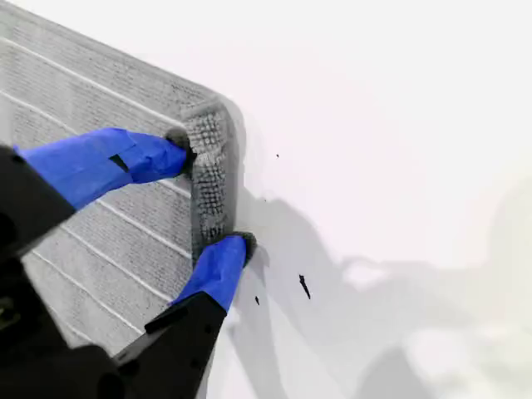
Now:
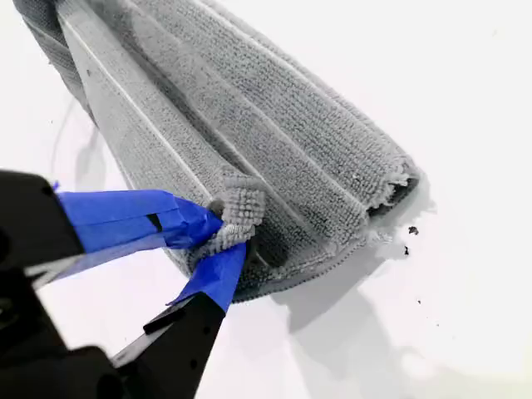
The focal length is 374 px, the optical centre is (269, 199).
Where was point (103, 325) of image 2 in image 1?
out of view
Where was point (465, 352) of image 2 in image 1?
out of view
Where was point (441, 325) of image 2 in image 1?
out of view
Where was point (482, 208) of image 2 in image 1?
out of view
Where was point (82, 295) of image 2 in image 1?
out of view
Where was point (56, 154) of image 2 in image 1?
out of view
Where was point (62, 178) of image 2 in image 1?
out of view
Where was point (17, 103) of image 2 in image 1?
out of view
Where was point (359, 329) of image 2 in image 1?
out of view
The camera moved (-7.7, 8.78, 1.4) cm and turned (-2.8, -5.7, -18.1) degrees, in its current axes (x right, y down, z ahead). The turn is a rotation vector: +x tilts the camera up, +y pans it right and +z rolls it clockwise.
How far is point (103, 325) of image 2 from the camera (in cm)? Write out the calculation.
Same point in image 1: out of view, so can't triangulate
Estimated depth ≈ 28.3 cm
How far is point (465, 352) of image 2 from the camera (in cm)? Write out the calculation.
Same point in image 1: out of view, so can't triangulate
Estimated depth ≈ 14.1 cm
